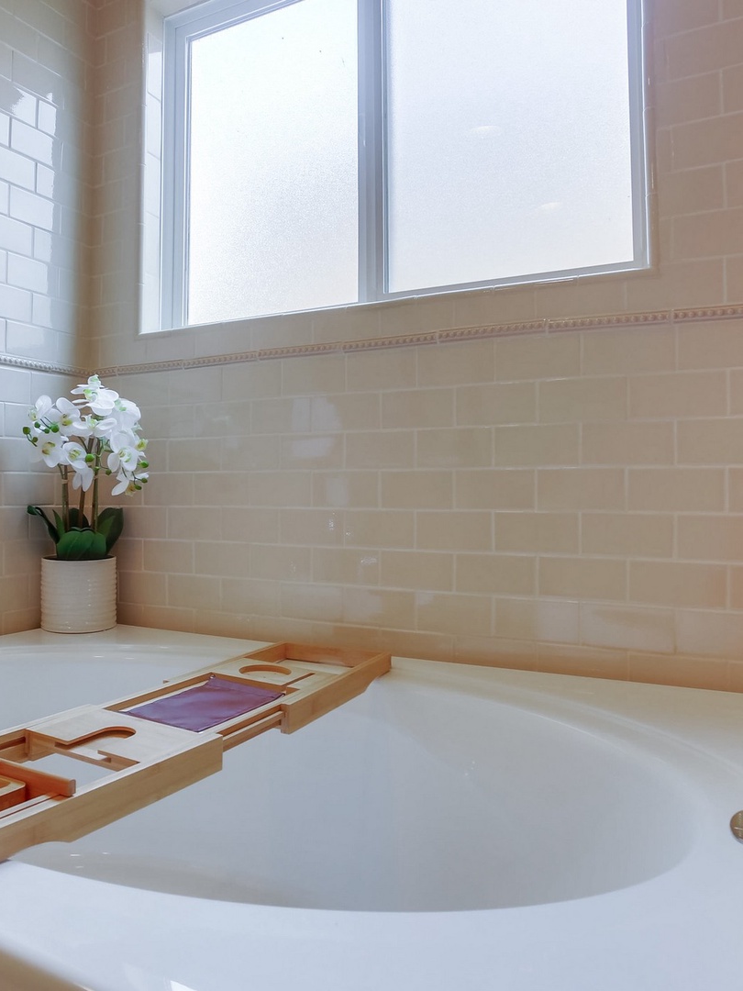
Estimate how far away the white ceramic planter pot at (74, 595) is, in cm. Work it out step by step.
Edges: (78, 560), (78, 633)
Real size ≈ 18.8 cm
Size in pixels = 633 - 560 = 73 px
Focal length ≈ 750 px
Distance from the camera = focal length * real size / size in pixels = 750 * 18.8 / 73 = 193.2 cm
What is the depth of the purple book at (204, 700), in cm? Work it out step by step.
Edges: (124, 710), (284, 694)
Real size ≈ 27.3 cm
Size in pixels = sqrt((284 - 124)^2 + (710 - 694)^2) = 161 px
Distance from the camera = focal length * real size / size in pixels = 750 * 27.3 / 161 = 127.2 cm
